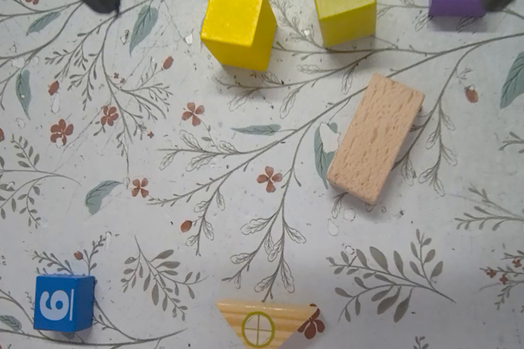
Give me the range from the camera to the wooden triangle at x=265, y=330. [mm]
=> 204
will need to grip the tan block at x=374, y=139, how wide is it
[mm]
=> 29
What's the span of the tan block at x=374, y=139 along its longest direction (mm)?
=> 61
